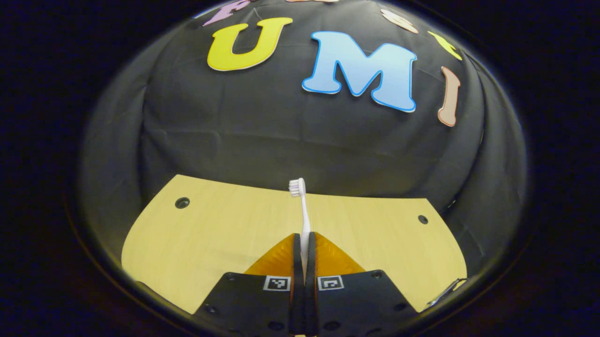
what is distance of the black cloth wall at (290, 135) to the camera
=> 46.5 centimetres.
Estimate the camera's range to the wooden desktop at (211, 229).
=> About 32.6 centimetres.
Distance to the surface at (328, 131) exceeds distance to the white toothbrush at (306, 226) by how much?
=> 31.4 centimetres.
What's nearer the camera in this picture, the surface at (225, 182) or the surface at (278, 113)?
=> The surface at (278, 113) is closer to the camera.
